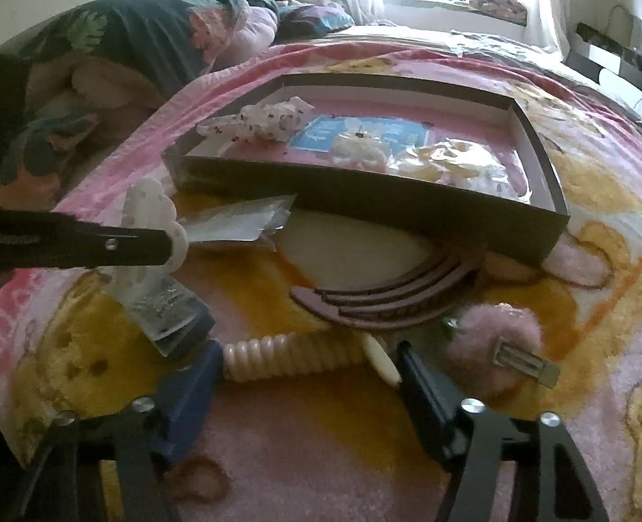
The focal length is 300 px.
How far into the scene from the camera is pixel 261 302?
0.472 ft

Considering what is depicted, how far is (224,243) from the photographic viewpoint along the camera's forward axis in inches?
6.13

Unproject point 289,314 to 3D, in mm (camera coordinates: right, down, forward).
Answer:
(-15, 25, 138)

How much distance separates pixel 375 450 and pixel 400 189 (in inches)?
4.98

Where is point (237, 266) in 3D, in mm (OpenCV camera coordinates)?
(-48, 3, 163)

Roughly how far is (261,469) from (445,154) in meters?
0.209

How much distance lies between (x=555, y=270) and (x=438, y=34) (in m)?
1.418

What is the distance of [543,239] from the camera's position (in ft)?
0.437

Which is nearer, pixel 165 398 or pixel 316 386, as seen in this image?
pixel 165 398

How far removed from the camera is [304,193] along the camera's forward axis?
18.2 cm

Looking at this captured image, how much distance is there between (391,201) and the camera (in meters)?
0.161

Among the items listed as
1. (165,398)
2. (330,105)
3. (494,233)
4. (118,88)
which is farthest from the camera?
(118,88)

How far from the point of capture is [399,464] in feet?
0.279

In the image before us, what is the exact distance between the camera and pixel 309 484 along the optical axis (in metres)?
0.083

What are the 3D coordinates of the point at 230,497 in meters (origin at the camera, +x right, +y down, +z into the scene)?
(-0.033, 0.088, 0.080)

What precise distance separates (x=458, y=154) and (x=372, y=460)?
0.187m

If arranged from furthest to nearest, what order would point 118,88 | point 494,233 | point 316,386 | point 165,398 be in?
point 118,88 → point 494,233 → point 316,386 → point 165,398

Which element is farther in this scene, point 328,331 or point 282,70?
point 282,70

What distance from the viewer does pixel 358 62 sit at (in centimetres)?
47.2

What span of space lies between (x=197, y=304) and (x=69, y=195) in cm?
36.5

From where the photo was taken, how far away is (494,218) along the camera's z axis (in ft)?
0.457

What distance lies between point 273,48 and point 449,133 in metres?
0.566

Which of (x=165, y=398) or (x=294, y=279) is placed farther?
(x=294, y=279)
